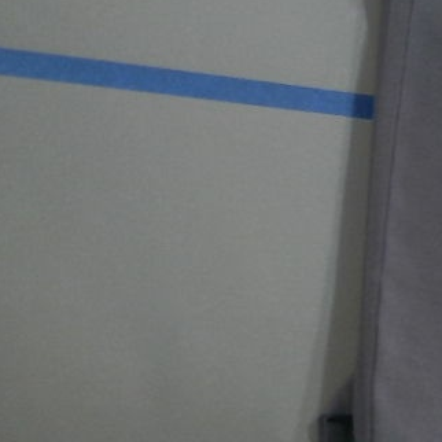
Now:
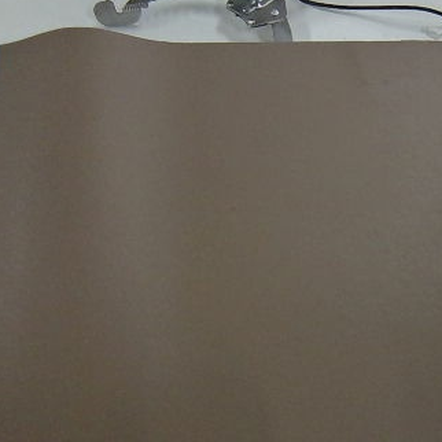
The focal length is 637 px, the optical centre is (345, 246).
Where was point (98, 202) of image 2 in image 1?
out of view
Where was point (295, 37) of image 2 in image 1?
out of view
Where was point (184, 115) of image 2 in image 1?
out of view
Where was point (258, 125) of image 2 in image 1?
out of view
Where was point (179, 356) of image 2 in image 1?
out of view
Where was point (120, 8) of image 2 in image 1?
out of view
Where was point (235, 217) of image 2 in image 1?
out of view
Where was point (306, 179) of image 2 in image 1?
out of view
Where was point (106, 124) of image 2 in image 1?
out of view
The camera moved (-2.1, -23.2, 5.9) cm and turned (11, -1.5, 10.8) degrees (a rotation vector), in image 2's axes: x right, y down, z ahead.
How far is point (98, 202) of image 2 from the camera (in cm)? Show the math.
In image 1: out of view, so can't triangulate
Estimated depth ≈ 30.3 cm
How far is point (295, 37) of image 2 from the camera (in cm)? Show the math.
In image 1: out of view, so can't triangulate
Estimated depth ≈ 52.9 cm
